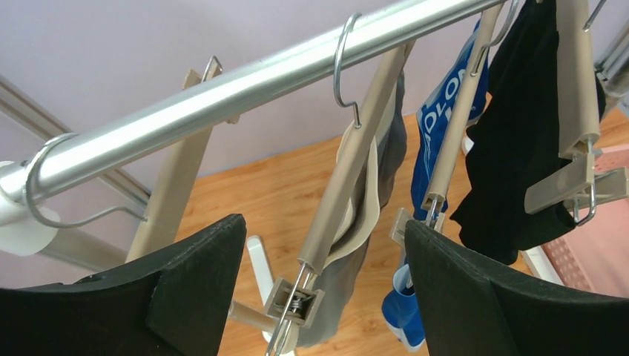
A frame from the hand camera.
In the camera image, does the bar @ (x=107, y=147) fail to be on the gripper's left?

no

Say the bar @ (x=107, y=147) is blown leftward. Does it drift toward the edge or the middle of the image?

the edge

